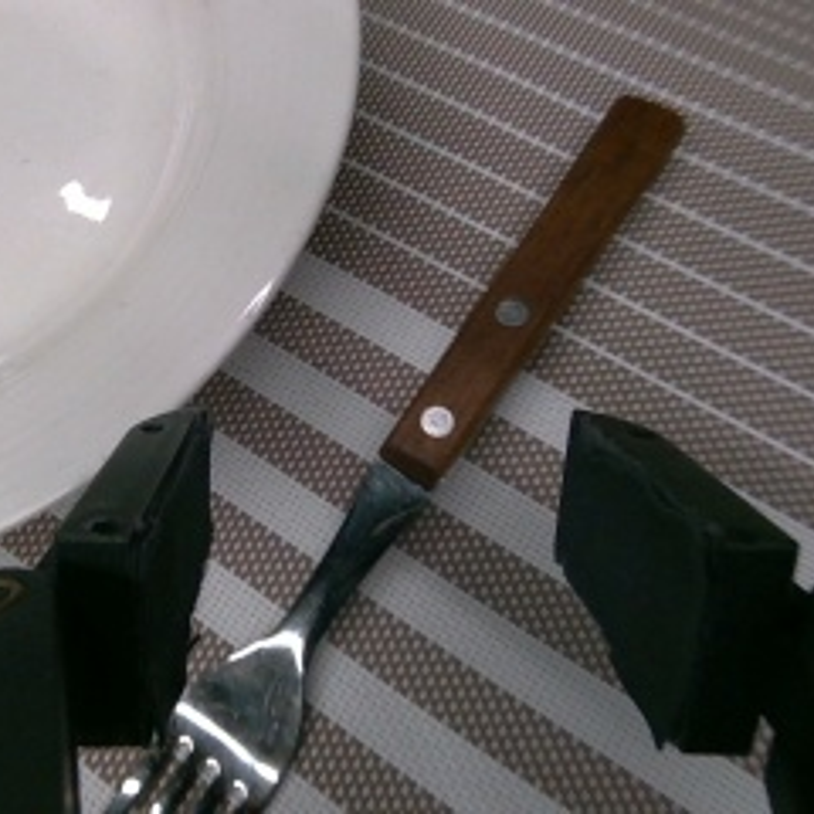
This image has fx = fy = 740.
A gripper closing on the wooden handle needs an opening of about fifteen millimetres.
